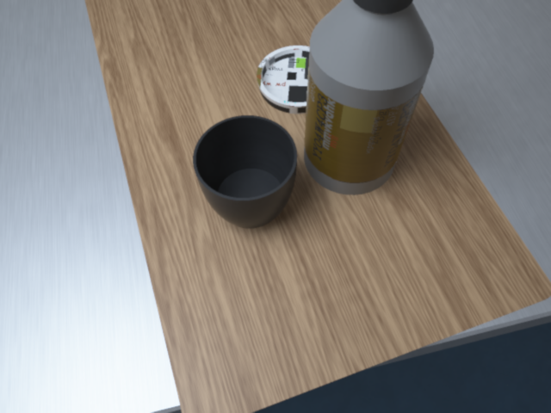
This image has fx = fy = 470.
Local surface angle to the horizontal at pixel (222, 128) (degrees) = 89
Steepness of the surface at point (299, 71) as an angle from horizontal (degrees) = 0
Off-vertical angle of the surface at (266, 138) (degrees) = 4
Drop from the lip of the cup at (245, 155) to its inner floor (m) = 0.046
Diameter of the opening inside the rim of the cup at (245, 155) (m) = 0.057
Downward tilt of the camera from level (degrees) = 60
